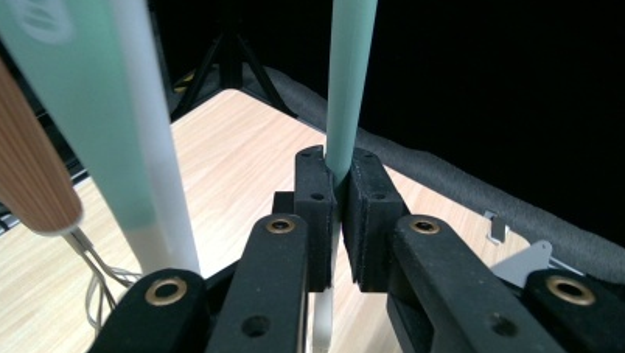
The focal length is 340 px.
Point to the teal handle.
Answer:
(352, 75)

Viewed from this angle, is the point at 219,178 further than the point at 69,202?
Yes

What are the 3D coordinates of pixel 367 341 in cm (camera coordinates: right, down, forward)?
(6.4, 19.2, 39.1)

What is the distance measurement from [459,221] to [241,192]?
0.341 metres

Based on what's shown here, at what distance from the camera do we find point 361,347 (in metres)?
0.386

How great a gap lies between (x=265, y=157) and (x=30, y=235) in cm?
32.6

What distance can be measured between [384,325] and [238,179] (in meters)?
0.291

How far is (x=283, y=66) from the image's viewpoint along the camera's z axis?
4.627 feet

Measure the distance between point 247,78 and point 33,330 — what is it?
1.503 meters

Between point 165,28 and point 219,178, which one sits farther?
point 165,28

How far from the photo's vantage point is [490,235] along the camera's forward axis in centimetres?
51.9

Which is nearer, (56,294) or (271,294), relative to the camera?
(271,294)

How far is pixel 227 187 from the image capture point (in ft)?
1.671

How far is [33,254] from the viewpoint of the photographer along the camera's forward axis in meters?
0.402

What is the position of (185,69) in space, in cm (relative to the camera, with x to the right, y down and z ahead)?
(-58.7, -49.7, 155.9)

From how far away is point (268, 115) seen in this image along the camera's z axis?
24.88 inches

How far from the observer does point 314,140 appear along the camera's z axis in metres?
0.605

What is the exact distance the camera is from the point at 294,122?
2.070 feet
